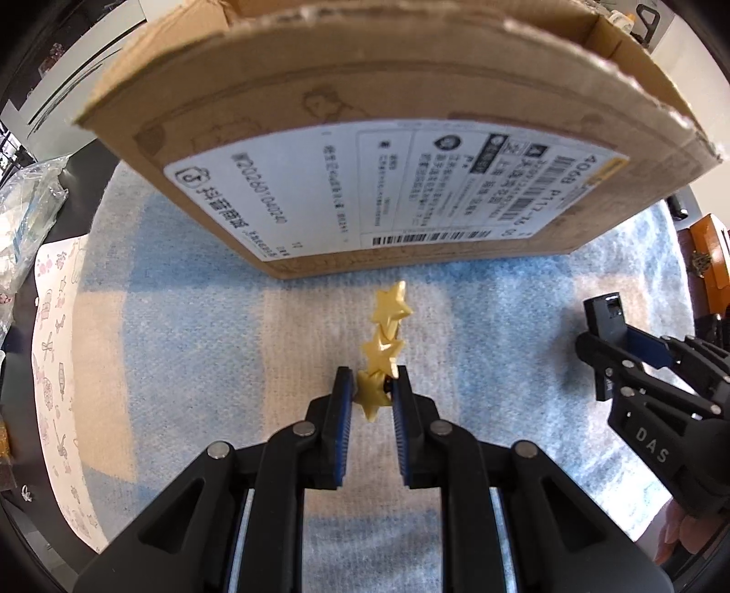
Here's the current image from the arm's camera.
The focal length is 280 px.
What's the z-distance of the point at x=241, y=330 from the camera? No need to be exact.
14 cm

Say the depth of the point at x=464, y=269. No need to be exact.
15 cm

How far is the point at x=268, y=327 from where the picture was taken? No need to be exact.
14 cm

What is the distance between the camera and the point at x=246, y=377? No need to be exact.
13 cm

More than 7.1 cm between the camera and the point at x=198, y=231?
Yes

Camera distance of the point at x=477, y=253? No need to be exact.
14 cm

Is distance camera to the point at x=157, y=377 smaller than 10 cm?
No

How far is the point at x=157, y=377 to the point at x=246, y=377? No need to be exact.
6 cm

